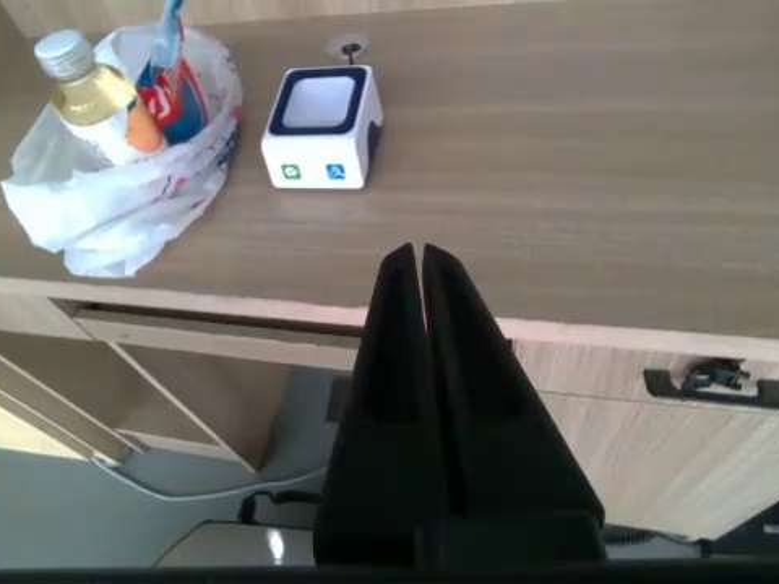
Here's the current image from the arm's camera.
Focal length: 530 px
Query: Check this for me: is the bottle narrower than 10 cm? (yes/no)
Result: yes
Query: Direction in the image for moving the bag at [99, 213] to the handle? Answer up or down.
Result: down
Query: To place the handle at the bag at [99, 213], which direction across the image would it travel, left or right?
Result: left
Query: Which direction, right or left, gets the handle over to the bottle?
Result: left
